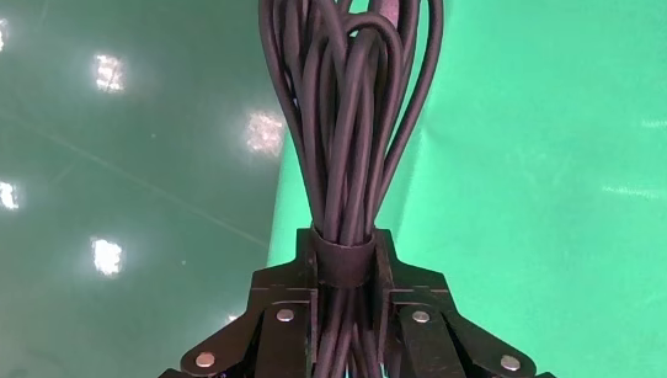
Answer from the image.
1. What's the range from the camera to pixel (x=433, y=324) in cm? Roughly is fine.
12 cm
2. How far does the camera sit from pixel (x=299, y=80) in cm? Roughly is fine.
14 cm
3. How far off is pixel (x=558, y=91) from whoever took this picture in cm? Roughly is fine.
33 cm
